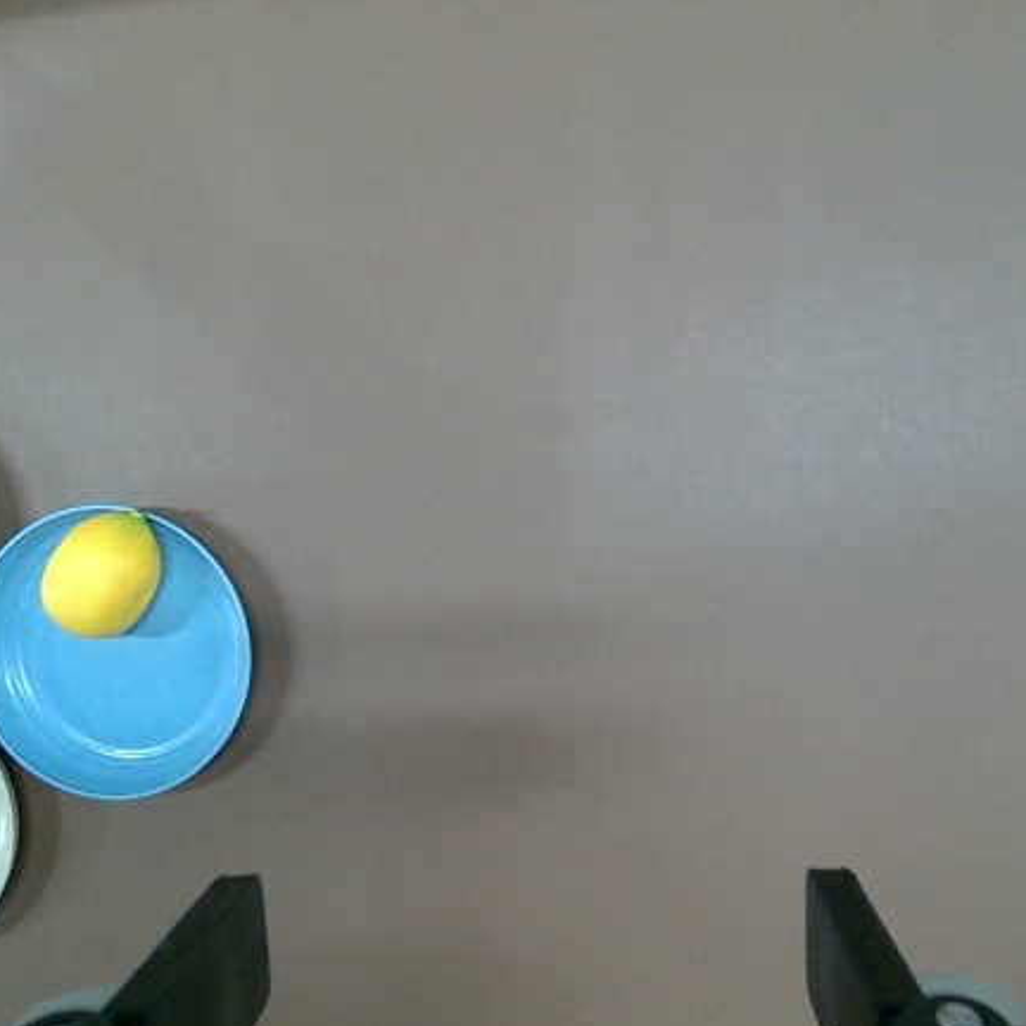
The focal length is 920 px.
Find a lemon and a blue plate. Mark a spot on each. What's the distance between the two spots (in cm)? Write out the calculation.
Lemon: at (100, 575), depth ≈ 57.4 cm
Blue plate: at (129, 687), depth ≈ 62.9 cm
Offset across the image ≈ 7.9 cm
Depth offset = 62.9 − 57.4 = 5.5 cm
Distance = √(offset across the image² + depth offset²) = √(7.9² + 5.5²) = 9.6 cm
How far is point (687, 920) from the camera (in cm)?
62.4
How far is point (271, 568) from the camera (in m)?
0.63
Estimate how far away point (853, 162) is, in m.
0.58
